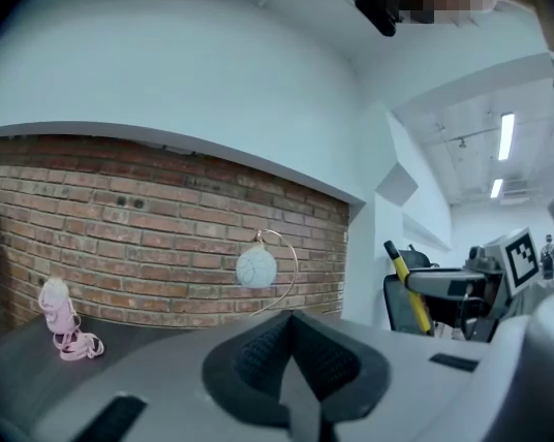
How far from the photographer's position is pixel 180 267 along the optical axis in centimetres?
51.9

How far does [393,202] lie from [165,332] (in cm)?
140.5

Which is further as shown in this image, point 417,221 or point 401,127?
point 417,221

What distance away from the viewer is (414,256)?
723 millimetres

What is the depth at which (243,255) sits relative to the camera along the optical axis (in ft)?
1.593

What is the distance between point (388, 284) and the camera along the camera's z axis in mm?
618

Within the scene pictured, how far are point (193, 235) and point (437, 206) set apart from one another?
10.558 feet

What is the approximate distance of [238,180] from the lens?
0.665m

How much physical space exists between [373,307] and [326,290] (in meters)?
0.291

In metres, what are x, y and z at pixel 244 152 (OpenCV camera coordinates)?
(-0.119, -0.248, 0.542)

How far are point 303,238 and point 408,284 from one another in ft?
2.032

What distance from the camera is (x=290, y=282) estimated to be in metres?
0.711

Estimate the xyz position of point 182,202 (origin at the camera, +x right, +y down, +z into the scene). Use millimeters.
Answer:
(-359, -72, 555)

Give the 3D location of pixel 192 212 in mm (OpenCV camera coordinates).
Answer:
(-322, -37, 568)

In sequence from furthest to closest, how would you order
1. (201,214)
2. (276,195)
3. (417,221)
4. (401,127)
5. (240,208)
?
(417,221) > (401,127) > (276,195) > (240,208) > (201,214)

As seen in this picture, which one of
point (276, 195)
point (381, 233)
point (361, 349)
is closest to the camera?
point (361, 349)

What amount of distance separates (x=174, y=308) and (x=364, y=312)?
93.1cm

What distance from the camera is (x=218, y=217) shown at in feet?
1.998

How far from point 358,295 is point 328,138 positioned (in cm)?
90.3

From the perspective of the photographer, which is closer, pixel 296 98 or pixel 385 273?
pixel 296 98

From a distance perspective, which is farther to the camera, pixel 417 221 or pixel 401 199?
pixel 417 221

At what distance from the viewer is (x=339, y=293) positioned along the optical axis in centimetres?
84.6

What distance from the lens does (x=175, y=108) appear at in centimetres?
43.9
